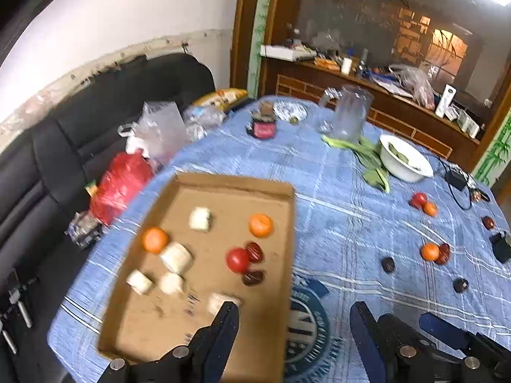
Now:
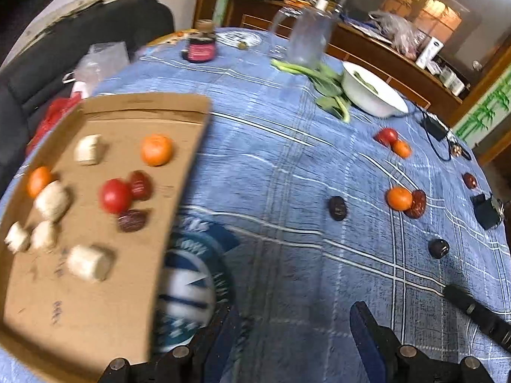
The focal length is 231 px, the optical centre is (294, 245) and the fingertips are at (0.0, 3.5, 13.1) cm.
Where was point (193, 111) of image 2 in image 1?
[281, 194]
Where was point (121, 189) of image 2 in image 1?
[243, 256]
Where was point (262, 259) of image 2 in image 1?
[344, 302]
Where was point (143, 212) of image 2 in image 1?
[260, 272]
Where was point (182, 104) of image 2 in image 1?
[272, 188]
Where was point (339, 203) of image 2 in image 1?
[389, 262]
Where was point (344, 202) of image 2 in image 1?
[393, 260]
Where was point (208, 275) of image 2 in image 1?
[311, 313]
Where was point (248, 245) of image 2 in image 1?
[334, 293]
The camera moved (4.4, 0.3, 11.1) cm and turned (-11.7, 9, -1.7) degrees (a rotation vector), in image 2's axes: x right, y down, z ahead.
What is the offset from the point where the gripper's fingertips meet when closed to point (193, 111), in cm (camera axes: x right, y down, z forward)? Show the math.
In image 1: (281, 194)
Lens distortion: too large to triangulate
Estimated depth ≈ 21.9 cm
Right of the camera ≈ -12.0 cm
Down from the camera ≈ -15.8 cm
From the fingertips = (right, down, depth) − fingertips = (-12.0, -15.8, 21.9) − (0.0, 3.5, 13.1) = (-12.0, -19.3, 8.8) cm
Between the fingers? no
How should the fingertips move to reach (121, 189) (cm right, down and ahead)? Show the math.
In image 1: (243, 256)
Lens distortion: too large to triangulate
Estimated depth ≈ 14.9 cm
Right of the camera ≈ -14.5 cm
Down from the camera ≈ -4.7 cm
From the fingertips = (right, down, depth) − fingertips = (-14.5, -4.7, 14.9) − (0.0, 3.5, 13.1) = (-14.5, -8.2, 1.8) cm
Between the fingers? no
